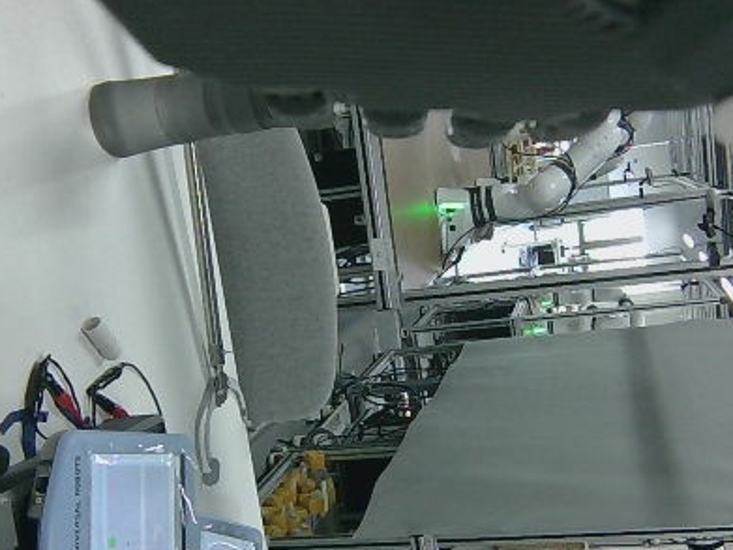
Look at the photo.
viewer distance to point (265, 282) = 121.9 cm
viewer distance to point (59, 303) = 86.2 cm
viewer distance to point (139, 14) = 8.7 cm
